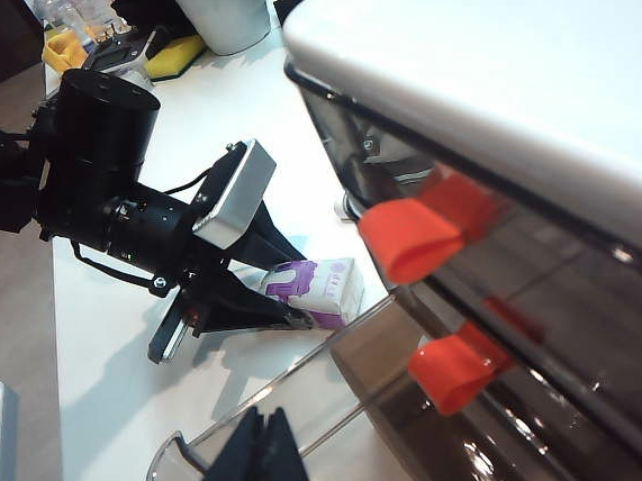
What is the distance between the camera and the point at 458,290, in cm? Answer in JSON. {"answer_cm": 12.3}
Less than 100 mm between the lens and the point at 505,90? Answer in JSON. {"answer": true}
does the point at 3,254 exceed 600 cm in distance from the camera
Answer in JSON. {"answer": false}
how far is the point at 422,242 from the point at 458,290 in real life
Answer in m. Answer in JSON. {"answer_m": 0.031}
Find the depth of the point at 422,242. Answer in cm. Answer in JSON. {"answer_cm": 9.7}
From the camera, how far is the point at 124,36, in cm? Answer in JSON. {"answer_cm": 103.5}
